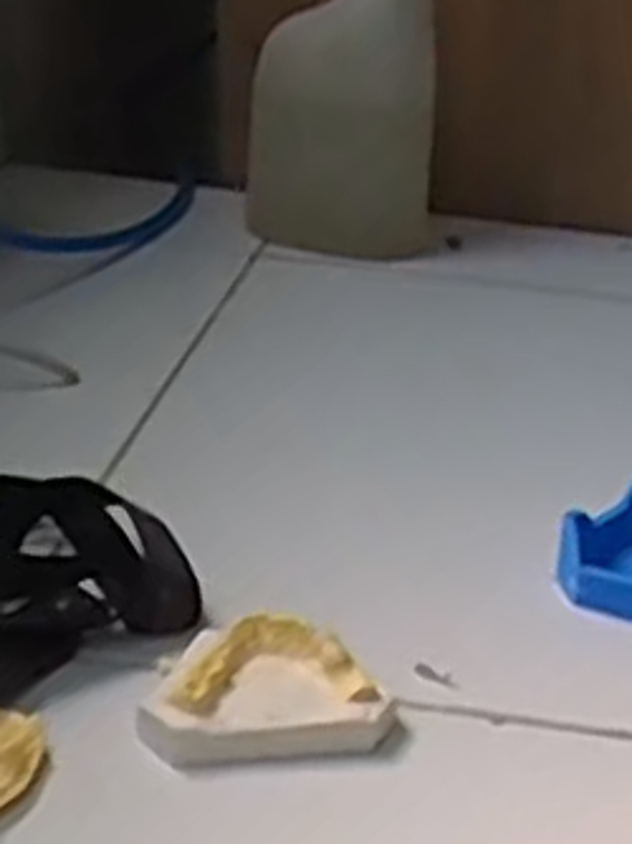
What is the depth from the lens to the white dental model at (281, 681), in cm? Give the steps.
Edge pixels: (136, 721), (394, 699)
Real size across the line of sight: about 8.2 cm
Size in the image = sqrt((394 - 136)^2 + (721 - 699)^2) = 259 px
Focal length: about 1510 px
Distance = focal length * real size / size in the image = 1510 * 8.2 / 259 = 47.8 cm
